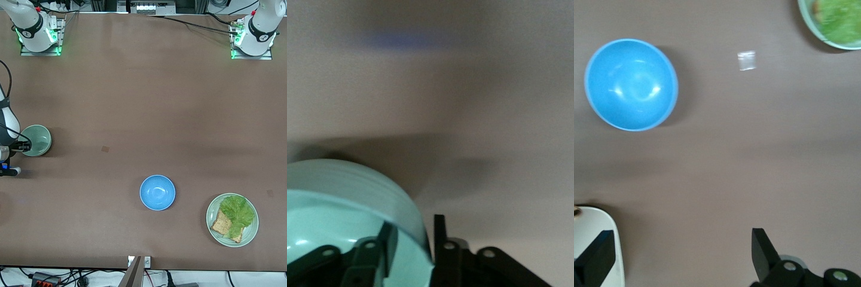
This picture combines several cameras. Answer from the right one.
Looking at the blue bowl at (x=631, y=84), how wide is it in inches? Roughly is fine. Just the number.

5

